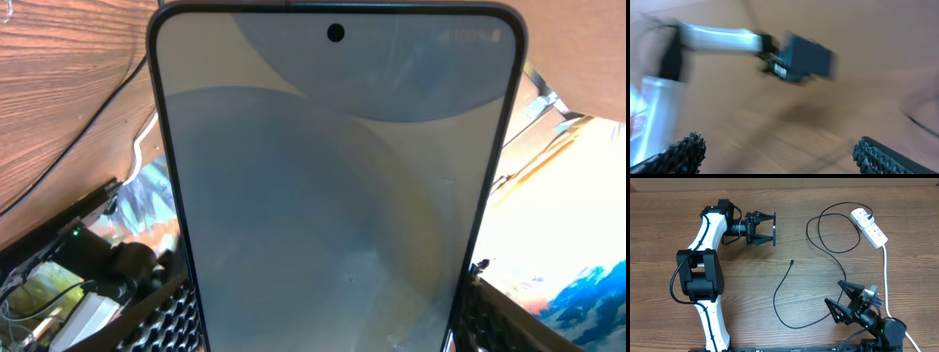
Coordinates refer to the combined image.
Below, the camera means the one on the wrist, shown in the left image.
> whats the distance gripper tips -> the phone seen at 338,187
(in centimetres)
3.7 centimetres.
